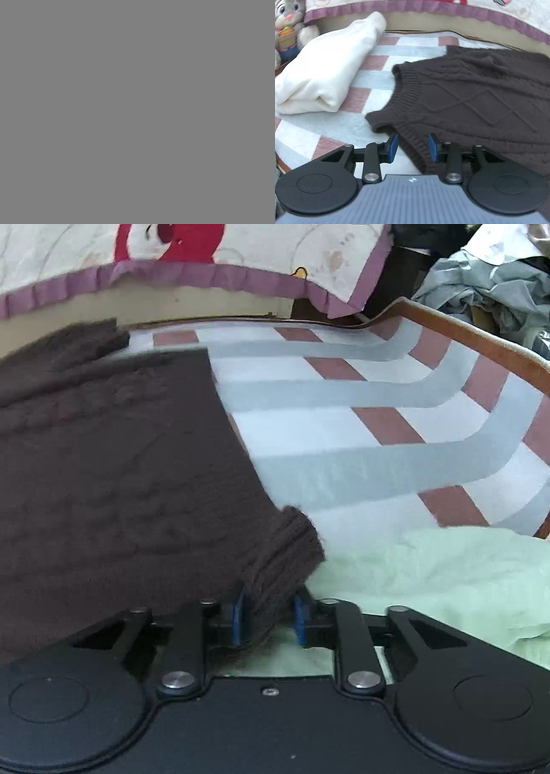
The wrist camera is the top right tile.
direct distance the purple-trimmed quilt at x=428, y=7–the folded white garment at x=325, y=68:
38cm
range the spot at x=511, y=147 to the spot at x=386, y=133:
22cm
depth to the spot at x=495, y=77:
29cm
